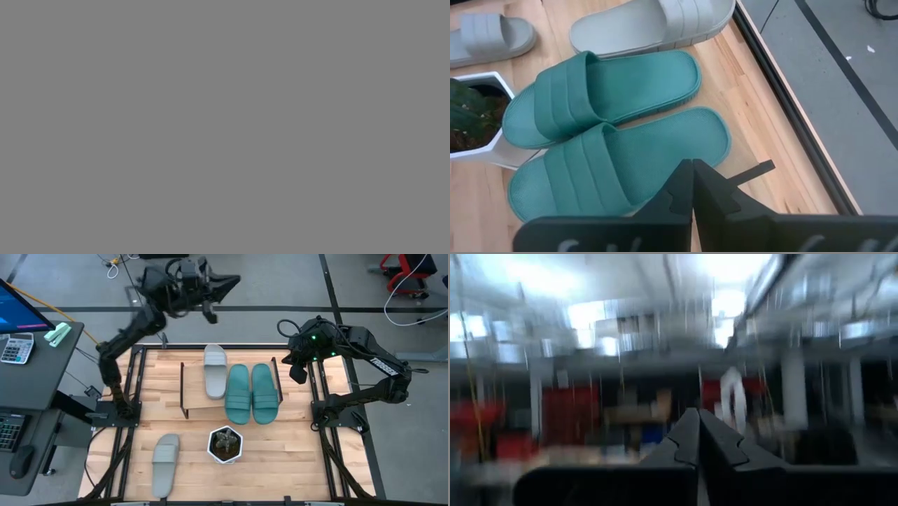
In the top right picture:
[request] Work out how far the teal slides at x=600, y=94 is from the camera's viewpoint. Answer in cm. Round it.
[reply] 29
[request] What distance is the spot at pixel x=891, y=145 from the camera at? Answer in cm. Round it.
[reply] 133
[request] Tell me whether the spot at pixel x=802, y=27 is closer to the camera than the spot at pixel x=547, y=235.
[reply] No
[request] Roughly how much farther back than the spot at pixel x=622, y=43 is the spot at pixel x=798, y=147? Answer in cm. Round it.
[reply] 12
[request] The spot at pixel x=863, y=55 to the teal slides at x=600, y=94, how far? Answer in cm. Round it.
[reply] 193
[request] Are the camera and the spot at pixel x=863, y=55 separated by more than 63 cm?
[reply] Yes
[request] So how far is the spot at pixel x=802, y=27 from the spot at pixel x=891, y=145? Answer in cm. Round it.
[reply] 95
